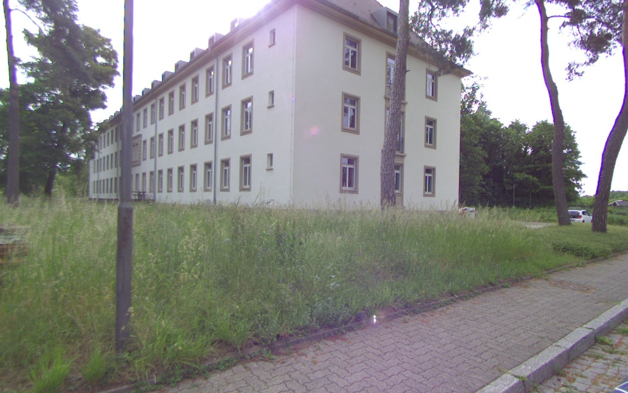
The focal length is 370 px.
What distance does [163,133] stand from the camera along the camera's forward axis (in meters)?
37.2

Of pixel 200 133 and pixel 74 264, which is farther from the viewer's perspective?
pixel 200 133

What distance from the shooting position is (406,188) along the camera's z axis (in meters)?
25.9

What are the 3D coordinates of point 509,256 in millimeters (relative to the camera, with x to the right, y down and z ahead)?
(4104, 1206, 7686)

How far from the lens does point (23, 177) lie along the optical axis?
4138 centimetres

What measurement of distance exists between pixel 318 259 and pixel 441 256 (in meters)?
2.20

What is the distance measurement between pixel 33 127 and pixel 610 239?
56.2 m

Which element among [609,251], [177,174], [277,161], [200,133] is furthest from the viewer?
[177,174]

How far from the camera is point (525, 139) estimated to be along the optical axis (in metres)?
63.1

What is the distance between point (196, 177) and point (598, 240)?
86.5 ft

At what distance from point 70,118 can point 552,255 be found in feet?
152

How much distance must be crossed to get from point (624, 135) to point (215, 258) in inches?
649

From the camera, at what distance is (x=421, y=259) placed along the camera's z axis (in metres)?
6.23

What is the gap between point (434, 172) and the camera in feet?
92.3

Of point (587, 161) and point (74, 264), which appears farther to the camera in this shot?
point (587, 161)

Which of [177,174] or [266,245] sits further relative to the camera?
[177,174]

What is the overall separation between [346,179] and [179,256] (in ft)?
58.6

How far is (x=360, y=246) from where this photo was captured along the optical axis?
605cm

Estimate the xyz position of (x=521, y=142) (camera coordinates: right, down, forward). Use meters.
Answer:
(36.57, -9.06, 64.77)

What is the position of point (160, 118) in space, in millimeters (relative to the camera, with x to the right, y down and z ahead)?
(-15227, -7437, 37863)

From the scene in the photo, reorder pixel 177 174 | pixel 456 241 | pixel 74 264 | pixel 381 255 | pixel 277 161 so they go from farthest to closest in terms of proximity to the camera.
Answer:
1. pixel 177 174
2. pixel 277 161
3. pixel 456 241
4. pixel 381 255
5. pixel 74 264

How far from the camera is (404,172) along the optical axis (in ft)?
84.3

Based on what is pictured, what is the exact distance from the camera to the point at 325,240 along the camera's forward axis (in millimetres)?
6099
